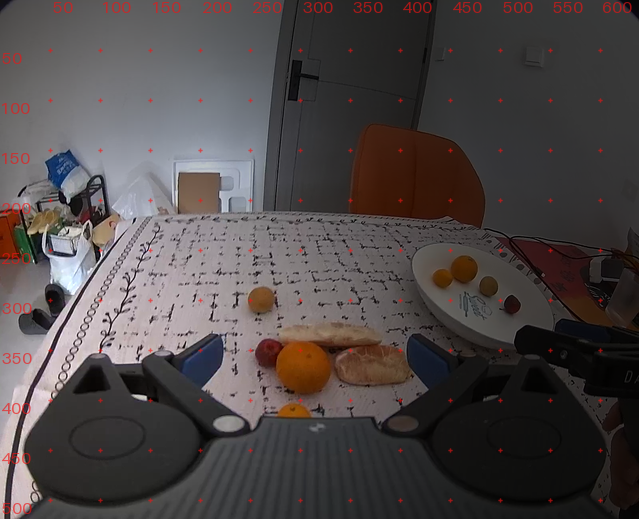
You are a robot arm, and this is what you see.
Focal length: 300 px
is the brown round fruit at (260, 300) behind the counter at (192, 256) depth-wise No
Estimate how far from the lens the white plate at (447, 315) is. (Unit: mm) 271
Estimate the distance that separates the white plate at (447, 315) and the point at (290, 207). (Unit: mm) 1570
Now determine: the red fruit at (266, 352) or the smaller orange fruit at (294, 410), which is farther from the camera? red fruit
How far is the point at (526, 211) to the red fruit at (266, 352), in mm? 1136
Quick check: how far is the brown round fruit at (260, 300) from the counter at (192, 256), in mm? 142
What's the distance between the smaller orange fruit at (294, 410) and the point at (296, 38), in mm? 1669
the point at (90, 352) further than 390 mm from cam No
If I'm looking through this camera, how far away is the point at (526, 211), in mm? 929
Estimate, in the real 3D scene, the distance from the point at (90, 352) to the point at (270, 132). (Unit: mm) 1528
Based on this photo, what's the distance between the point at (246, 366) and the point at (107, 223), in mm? 1667
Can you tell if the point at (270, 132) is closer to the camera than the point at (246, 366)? No
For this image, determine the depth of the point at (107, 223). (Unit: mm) 1394
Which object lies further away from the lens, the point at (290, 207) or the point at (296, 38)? point at (290, 207)
